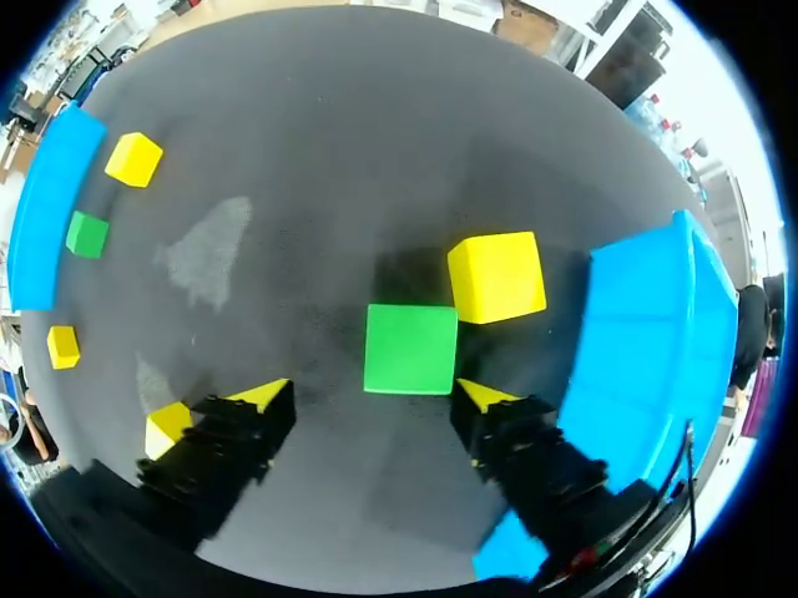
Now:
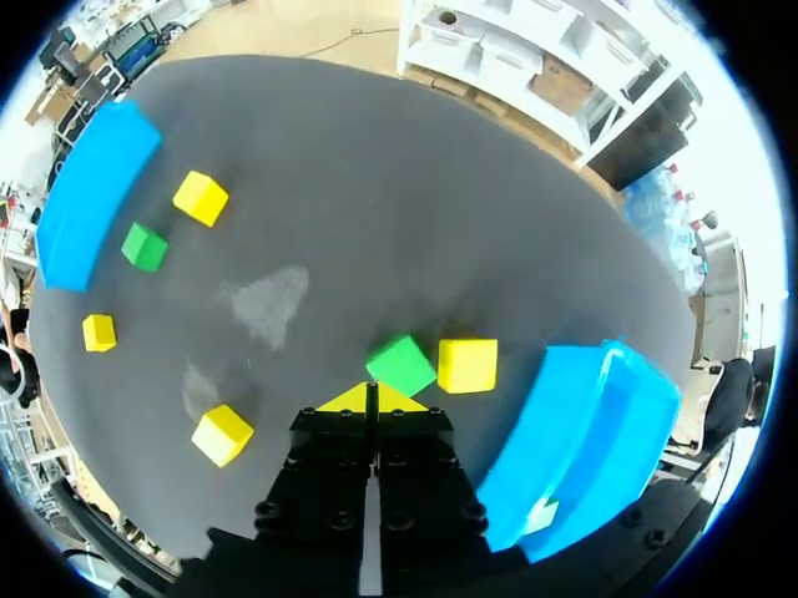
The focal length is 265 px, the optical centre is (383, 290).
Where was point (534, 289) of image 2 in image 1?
[555, 179]
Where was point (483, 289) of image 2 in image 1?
[491, 179]
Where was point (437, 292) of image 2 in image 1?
[429, 187]
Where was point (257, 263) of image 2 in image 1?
[193, 207]
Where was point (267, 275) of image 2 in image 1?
[204, 217]
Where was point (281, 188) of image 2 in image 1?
[218, 122]
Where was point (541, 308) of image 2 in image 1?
[570, 202]
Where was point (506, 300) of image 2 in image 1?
[525, 192]
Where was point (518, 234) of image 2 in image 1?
[517, 119]
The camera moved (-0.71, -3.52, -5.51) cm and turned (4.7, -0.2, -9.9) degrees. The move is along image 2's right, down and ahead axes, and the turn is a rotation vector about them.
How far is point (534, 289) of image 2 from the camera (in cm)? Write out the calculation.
Match in image 1: (555, 179)
Lens distortion: too large to triangulate
Depth by eye ≈ 17.6 cm
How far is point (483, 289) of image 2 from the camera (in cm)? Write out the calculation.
Match in image 1: (491, 179)
Lens distortion: too large to triangulate
Depth by eye ≈ 17.5 cm
